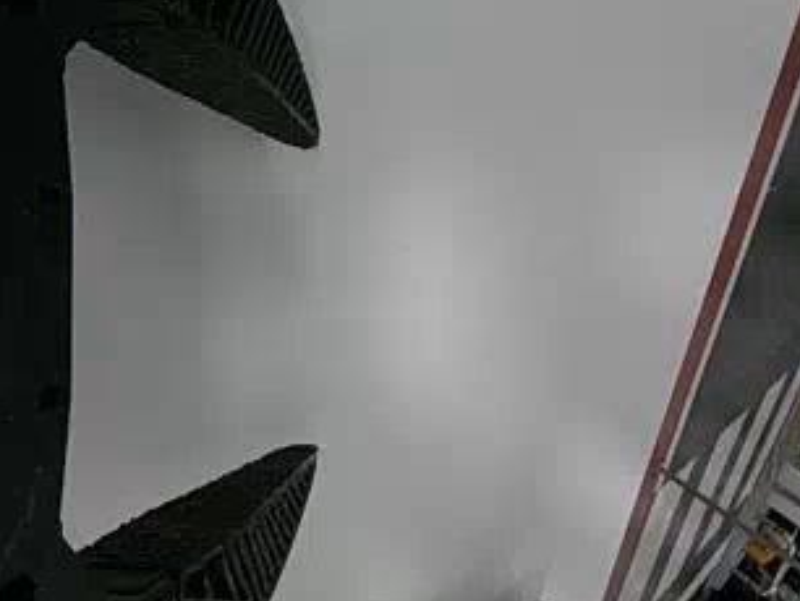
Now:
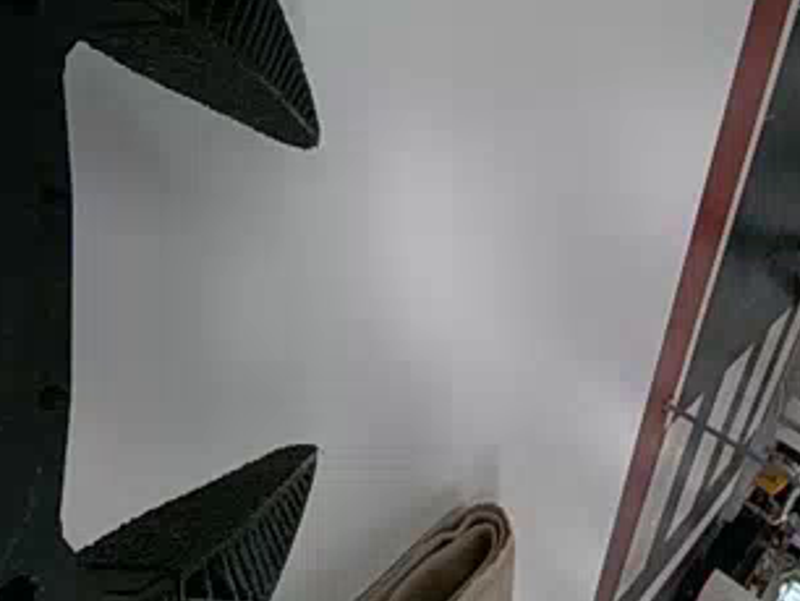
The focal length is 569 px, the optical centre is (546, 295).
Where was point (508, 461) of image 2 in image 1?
[490, 567]
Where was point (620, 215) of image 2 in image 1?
[619, 327]
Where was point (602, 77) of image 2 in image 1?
[608, 205]
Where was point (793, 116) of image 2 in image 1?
[796, 187]
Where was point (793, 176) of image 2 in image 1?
[794, 244]
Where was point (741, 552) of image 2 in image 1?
out of view
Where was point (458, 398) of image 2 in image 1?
[444, 513]
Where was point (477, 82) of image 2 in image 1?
[484, 223]
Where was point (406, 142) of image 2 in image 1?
[409, 284]
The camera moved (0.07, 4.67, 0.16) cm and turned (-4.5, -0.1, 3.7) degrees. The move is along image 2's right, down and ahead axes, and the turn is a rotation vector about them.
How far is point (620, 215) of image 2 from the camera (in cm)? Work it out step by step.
In image 1: (619, 327)
Lens distortion: small
With the camera's turn undone = (619, 327) rotated by (4.5, 0.1, -3.7) degrees = (620, 278)
Parallax in y = 278 - 215 = 63 px
Pixels from centre = 278 - 295 = -17 px
Depth = (focal length * move down - pixels from centre * move ahead) / parallax = (569 * 4.67 - (-17) * 0.16) / 63 = (2657.23 - (-2.72)) / 63 = 2659.95 / 63 = 42.2 cm
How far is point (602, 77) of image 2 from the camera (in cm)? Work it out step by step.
In image 1: (608, 205)
Lens distortion: small
With the camera's turn undone = (608, 205) rotated by (4.5, 0.1, -3.7) degrees = (603, 155)
Parallax in y = 155 - 77 = 78 px
Pixels from centre = 155 - 295 = -140 px
Depth = (focal length * move down - pixels from centre * move ahead) / parallax = (569 * 4.67 - (-140) * 0.16) / 78 = (2657.23 - (-22.4)) / 78 = 2679.63 / 78 = 34.4 cm
